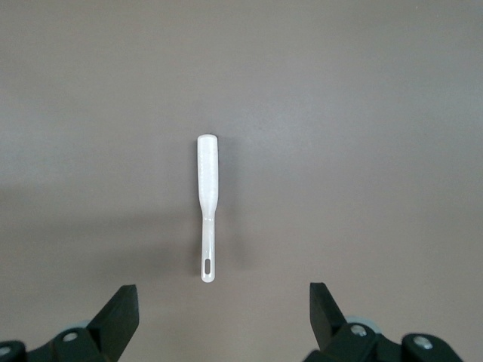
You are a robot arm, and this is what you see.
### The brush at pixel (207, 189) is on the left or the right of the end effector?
Left

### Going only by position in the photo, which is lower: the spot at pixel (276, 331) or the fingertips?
The spot at pixel (276, 331)

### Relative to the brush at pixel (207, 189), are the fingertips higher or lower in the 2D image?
Lower

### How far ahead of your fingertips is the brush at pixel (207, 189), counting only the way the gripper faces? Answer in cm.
Approx. 40 centimeters

